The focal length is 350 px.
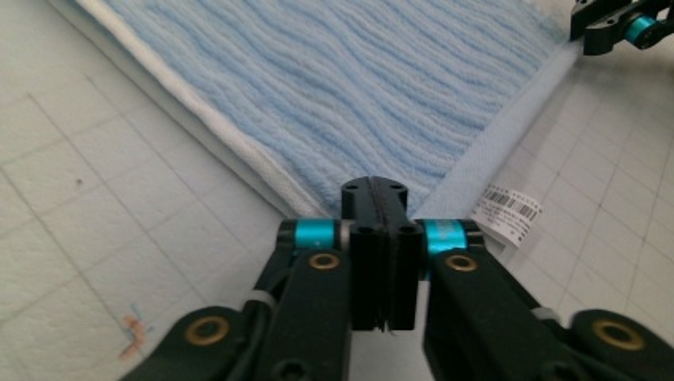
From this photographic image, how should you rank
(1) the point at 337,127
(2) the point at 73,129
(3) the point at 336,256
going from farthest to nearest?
(1) the point at 337,127, (2) the point at 73,129, (3) the point at 336,256

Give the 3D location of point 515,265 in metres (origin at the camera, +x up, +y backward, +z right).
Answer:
(-0.030, -0.137, 0.071)

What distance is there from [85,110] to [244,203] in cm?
7.0

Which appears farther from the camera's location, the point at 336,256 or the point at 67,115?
the point at 67,115

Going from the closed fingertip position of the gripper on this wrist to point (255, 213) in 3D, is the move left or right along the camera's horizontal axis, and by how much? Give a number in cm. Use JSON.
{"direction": "left", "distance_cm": 3.8}

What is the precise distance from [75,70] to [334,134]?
0.11m

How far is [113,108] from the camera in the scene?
0.13m

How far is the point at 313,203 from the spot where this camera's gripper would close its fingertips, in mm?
19

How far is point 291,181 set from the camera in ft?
0.42

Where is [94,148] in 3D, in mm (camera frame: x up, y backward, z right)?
(15, -120, -85)

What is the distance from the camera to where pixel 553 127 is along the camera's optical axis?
7.70 inches

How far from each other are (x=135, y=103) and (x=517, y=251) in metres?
0.16

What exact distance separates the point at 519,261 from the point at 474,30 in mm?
164

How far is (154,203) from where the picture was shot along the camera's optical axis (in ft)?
0.37

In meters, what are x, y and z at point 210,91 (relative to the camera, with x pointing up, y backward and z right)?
(0.042, -0.144, -0.053)

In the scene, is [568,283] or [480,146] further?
[480,146]

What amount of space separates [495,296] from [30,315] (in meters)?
0.11

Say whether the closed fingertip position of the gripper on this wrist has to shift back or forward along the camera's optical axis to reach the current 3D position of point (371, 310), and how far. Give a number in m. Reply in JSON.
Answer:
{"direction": "back", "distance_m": 0.034}

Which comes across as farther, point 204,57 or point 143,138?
point 204,57

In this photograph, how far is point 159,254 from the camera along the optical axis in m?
0.11

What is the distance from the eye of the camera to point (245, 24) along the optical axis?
0.17 meters

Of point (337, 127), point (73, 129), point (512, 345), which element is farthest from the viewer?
point (337, 127)

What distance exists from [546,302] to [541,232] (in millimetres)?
32

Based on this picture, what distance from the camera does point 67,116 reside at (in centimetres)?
12.4

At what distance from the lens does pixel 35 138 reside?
0.382 feet

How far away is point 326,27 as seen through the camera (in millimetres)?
186

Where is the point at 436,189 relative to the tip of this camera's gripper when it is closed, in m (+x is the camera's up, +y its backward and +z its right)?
(0.008, -0.026, 0.030)
